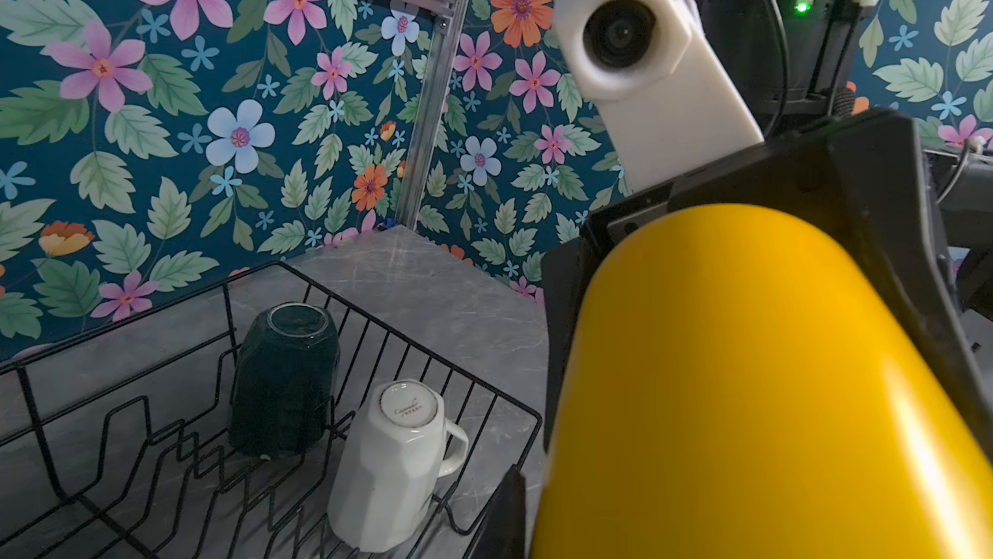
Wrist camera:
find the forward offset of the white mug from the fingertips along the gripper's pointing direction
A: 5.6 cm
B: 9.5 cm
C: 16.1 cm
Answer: C
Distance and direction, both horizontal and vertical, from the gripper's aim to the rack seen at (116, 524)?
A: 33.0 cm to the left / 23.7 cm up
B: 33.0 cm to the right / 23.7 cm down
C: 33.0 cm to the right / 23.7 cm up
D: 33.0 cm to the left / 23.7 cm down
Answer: D
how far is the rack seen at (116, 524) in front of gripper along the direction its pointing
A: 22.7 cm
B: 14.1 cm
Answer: B
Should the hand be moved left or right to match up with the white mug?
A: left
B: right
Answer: A
